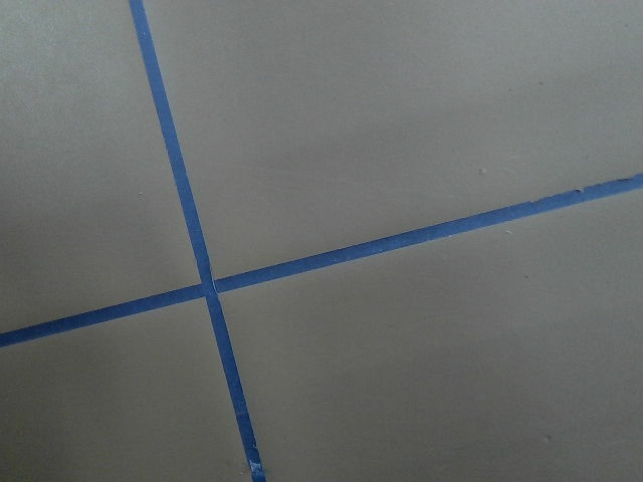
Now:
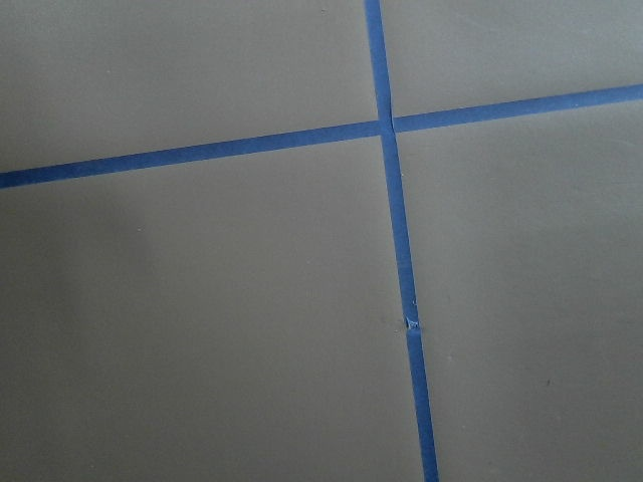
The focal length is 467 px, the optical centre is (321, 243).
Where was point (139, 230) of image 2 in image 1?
[8, 400]
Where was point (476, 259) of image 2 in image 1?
[306, 401]
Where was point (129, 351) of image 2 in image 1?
out of view
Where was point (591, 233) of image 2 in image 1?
[411, 367]
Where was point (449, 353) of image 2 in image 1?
out of view
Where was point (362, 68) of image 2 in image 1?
[181, 240]
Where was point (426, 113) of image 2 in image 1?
[243, 273]
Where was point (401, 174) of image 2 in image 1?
[227, 329]
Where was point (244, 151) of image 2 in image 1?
[88, 323]
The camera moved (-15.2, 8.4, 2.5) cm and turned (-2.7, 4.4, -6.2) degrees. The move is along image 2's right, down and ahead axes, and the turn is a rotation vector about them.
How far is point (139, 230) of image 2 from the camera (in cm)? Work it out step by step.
In image 1: (8, 400)
Lens distortion: small
Without the rotation = (8, 400) rotated by (2.7, -4.4, 6.2) degrees = (-57, 346)
Shift in x = -57 - 139 = -196 px
Pixels from centre = -57 - 321 = -378 px
Depth = (focal length · move right - pixels from centre · move ahead) / shift = (467 · (-15.2) - (-378) · 2.5) / (-196) = (-7098.4 - (-945)) / (-196) = -6153.4 / (-196) = 31.4 cm
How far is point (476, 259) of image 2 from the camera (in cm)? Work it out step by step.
In image 1: (306, 401)
Lens distortion: small
Without the rotation = (306, 401) rotated by (2.7, -4.4, 6.2) degrees = (255, 373)
Shift in x = 255 - 476 = -221 px
Pixels from centre = 255 - 321 = -66 px
Depth = (focal length · move right - pixels from centre · move ahead) / shift = (467 · (-15.2) - (-66) · 2.5) / (-221) = (-7098.4 - (-165)) / (-221) = -6933.4 / (-221) = 31.4 cm
